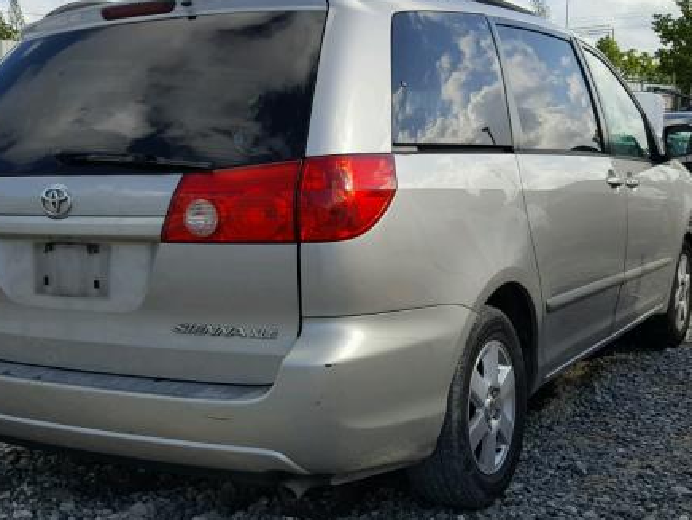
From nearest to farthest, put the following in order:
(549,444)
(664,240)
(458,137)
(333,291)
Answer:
(333,291), (458,137), (549,444), (664,240)

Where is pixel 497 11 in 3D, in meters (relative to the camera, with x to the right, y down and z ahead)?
(0.61, -1.00, 4.32)

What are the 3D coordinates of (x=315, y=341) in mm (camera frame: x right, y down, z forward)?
(-87, 232, 3007)

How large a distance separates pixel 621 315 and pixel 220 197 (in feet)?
9.41

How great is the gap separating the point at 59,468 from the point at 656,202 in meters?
3.34

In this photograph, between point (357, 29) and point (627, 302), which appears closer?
point (357, 29)

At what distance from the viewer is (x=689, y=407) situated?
522 centimetres

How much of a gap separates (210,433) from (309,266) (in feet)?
1.89

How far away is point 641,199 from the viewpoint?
5.38m

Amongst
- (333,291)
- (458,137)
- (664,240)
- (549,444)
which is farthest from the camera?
(664,240)

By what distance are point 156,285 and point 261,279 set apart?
336mm

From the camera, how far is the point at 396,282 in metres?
3.16

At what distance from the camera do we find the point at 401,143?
3.32 metres

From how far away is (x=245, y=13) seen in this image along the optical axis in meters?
3.30

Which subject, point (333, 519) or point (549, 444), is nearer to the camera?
point (333, 519)

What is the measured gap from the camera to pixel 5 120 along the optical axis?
3526 millimetres

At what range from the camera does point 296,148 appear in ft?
10.0

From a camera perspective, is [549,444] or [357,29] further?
[549,444]

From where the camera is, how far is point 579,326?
469cm

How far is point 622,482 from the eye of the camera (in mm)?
4110

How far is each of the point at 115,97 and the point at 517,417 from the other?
188cm

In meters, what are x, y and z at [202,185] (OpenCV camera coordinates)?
(-0.42, -0.22, 3.06)

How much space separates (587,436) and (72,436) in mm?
2426
